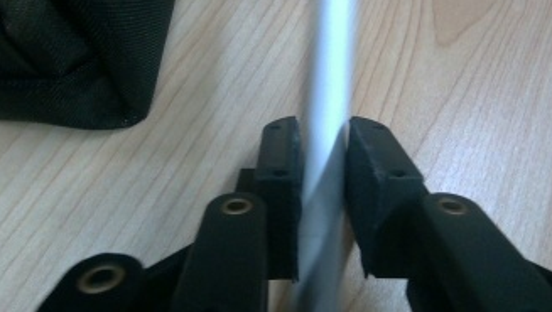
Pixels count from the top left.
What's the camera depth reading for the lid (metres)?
This photo doesn't show any lid.
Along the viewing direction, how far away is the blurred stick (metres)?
That's 0.101 meters.
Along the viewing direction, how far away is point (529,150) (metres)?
It's about 0.115 meters away.
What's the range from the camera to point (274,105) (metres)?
It's about 0.121 meters away.
